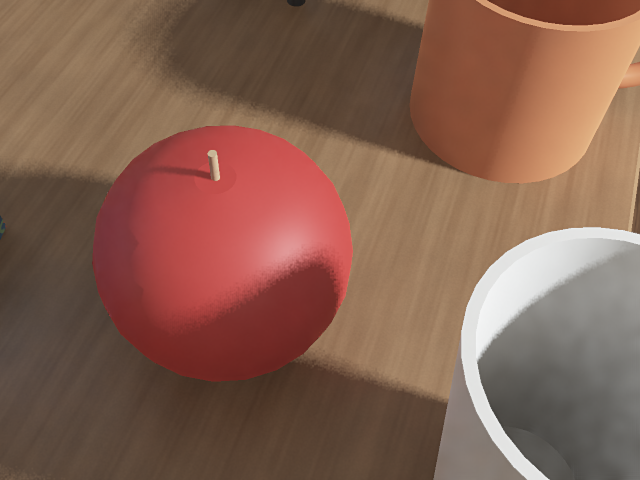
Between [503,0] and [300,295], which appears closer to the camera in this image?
[300,295]

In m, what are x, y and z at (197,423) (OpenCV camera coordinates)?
(-0.041, 0.061, 0.240)

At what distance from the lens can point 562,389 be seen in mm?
215

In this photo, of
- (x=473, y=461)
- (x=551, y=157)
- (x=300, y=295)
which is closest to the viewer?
(x=473, y=461)

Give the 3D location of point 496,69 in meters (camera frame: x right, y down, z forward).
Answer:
(0.063, -0.061, 0.259)

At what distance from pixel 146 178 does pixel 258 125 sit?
0.118 m

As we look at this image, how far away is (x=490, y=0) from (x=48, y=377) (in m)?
0.241

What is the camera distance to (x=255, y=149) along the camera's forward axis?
0.212m

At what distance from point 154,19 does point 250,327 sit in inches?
8.41

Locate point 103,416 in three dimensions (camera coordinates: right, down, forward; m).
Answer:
(-0.072, 0.059, 0.240)

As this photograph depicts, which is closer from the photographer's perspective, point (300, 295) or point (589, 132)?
point (300, 295)

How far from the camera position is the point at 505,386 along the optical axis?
218 millimetres

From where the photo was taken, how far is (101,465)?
0.759ft

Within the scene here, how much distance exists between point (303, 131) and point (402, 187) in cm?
5.2

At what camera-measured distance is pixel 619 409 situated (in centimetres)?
20.3

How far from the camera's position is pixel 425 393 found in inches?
9.81

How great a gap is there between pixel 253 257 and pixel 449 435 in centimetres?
6.9

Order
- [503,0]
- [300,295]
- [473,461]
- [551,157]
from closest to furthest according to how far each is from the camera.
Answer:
1. [473,461]
2. [300,295]
3. [551,157]
4. [503,0]

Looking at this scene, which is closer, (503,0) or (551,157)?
(551,157)

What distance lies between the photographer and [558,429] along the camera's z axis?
0.751 feet

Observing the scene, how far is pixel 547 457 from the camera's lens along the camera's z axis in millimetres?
234

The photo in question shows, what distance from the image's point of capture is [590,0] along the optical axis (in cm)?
30.4

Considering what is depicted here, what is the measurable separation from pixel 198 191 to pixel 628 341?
122 mm
